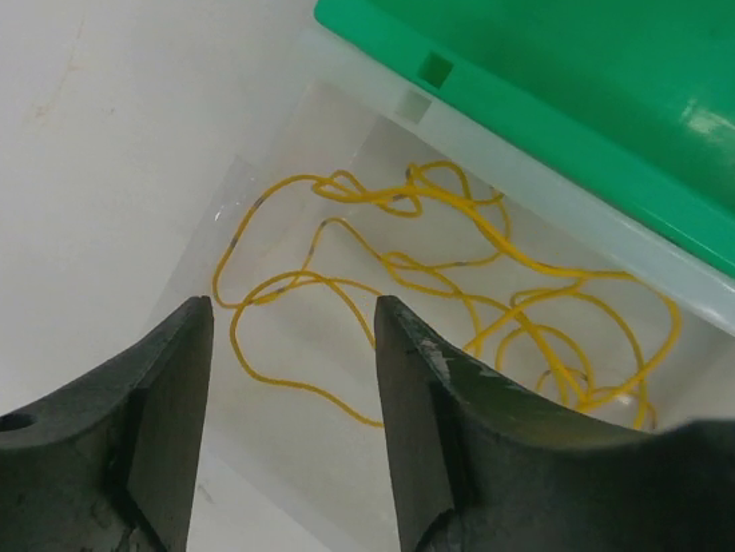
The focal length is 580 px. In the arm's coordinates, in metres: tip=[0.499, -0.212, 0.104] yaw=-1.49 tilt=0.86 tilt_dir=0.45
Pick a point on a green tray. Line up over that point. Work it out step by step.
Green tray: at (635, 36)
Going straight down, the gripper lands at: (375, 260)
Error right in the image ≈ 0.086 m
Error up in the image ≈ 0.077 m
Image right, in the arm's axes = (cos(yaw), sin(yaw)) = (cos(-1.49), sin(-1.49)) = (0.081, -0.997)
Image up, in the arm's axes = (-sin(yaw), cos(yaw)) = (0.997, 0.081)
Move = error right × image right + error up × image up = 0.086 × (0.081, -0.997) + 0.077 × (0.997, 0.081) = (0.084, -0.080) m
Goal = tip + move = (0.499, -0.212) + (0.084, -0.080) = (0.583, -0.292) m
Distance to move = √(0.084² + (-0.080)²) = 0.116 m
Lined up to begin with (within 0.02 m)? 0.116 ≥ 0.02, so no
